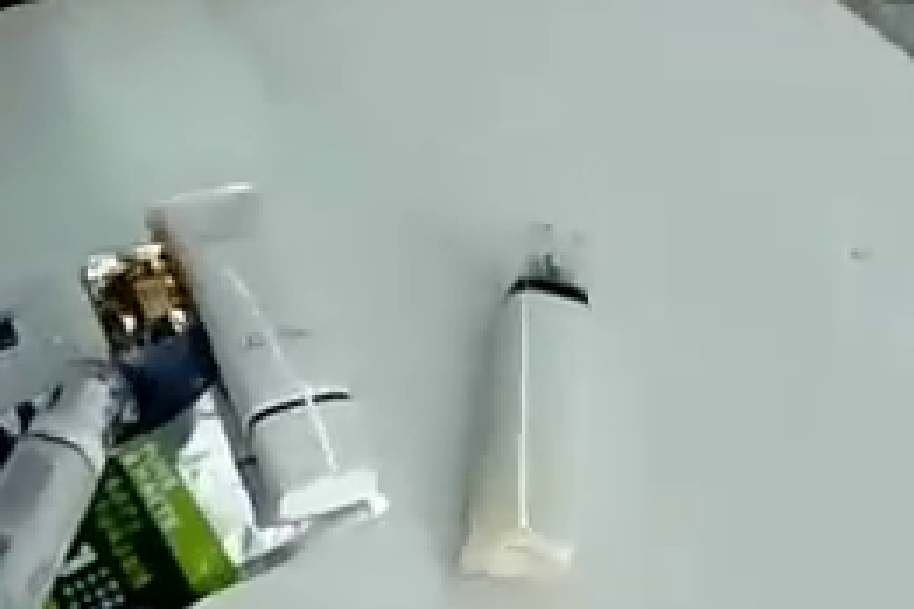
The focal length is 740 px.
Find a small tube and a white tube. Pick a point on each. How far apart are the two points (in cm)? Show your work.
Small tube: pixel (523, 516), depth ≈ 24.5 cm
White tube: pixel (288, 404), depth ≈ 26.9 cm
Offset across the image ≈ 9.0 cm
Depth offset = 26.9 - 24.5 = 2.4 cm
Distance = √(offset across the image² + depth offset²) = √(9.0² + 2.4²) = 9.3 cm
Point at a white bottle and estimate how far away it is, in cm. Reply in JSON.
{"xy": [26, 526], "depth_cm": 22.4}
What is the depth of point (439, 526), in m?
0.280
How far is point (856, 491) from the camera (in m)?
0.309
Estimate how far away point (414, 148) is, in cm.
41.7
